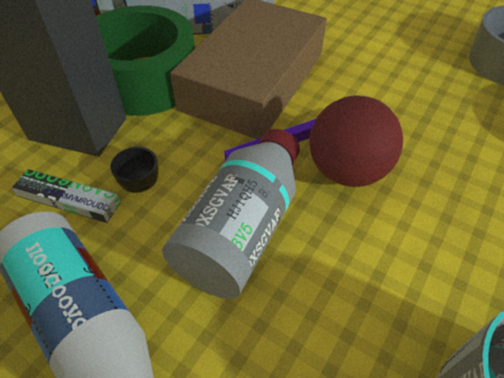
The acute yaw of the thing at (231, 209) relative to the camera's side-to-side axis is 63 degrees.
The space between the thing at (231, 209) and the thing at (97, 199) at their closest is 0.063 m.
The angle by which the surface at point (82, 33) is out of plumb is 0 degrees.
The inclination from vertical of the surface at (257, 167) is 82 degrees.
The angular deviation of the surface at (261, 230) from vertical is 30 degrees.
